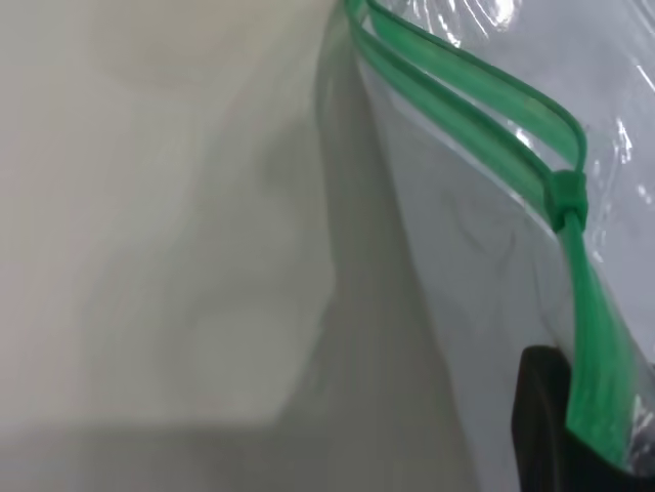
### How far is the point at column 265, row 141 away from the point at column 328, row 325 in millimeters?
72

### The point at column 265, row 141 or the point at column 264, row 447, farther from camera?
point at column 265, row 141

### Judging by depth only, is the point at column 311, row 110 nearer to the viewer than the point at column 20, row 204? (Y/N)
N

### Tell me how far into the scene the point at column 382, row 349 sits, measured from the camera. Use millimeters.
219

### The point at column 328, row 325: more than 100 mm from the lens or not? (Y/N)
Y

